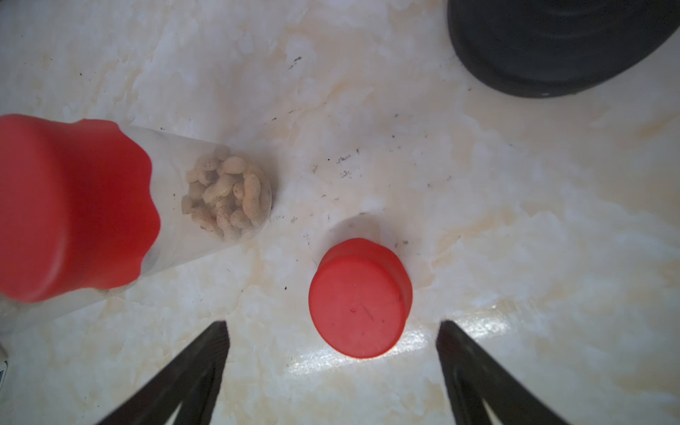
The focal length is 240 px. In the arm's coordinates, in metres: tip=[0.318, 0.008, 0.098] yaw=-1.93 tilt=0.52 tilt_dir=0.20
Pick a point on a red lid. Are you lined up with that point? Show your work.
Red lid: at (360, 289)
Spot straight below the gripper: (359, 289)
Offset right in the image ~ 0.001 m
Offset up in the image ~ -0.001 m
Image right, in the arm's axes = (cos(yaw), sin(yaw)) = (cos(-1.93), sin(-1.93)) = (-0.352, -0.936)
Image up, in the arm's axes = (-sin(yaw), cos(yaw)) = (0.936, -0.352)
Move = offset right * image right + offset up * image up = 0.001 * (-0.352, -0.936) + (-0.001) * (0.936, -0.352) = (-0.001, -0.001) m
New position = tip + move = (0.318, 0.008) + (-0.001, -0.001) = (0.317, 0.007) m
Length of the move = sqrt((-0.001)**2 + (-0.001)**2) = 0.001 m
Lined up (within 0.02 m)? 0.001 < 0.02, so yes
